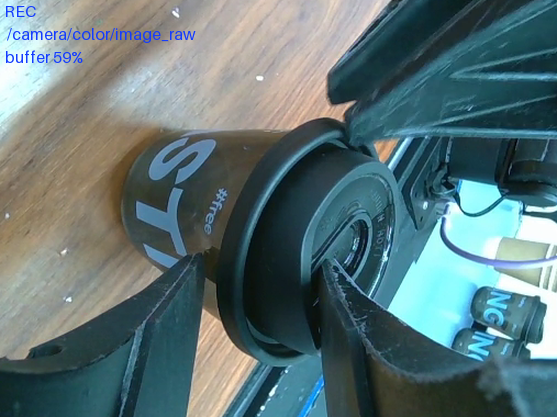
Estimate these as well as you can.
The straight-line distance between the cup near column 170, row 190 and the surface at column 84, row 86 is 0.060 m.
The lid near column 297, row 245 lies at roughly 0.121 m from the camera.
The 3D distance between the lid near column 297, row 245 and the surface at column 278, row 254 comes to 0.006 m.
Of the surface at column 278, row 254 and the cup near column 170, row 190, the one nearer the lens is the surface at column 278, row 254.
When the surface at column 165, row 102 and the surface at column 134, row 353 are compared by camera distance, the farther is the surface at column 165, row 102.
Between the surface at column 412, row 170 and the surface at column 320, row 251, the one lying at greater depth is the surface at column 412, row 170.
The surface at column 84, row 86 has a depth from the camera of 0.170 m.
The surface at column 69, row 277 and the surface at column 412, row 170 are 0.343 m apart.
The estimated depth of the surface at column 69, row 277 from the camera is 0.186 m.
